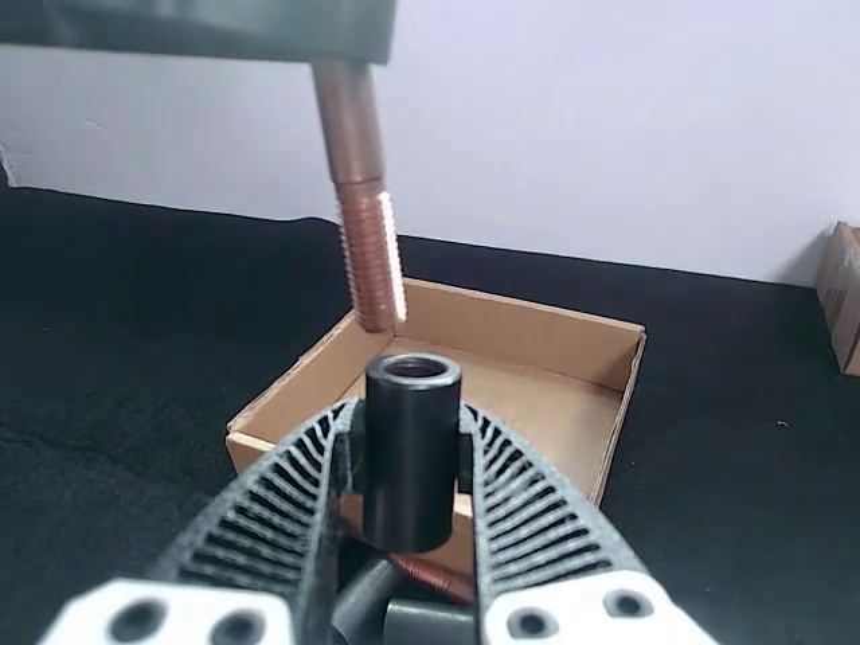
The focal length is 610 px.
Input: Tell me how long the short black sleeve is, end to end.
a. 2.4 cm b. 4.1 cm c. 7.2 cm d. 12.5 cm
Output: b.
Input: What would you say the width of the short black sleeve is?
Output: 2.0 cm
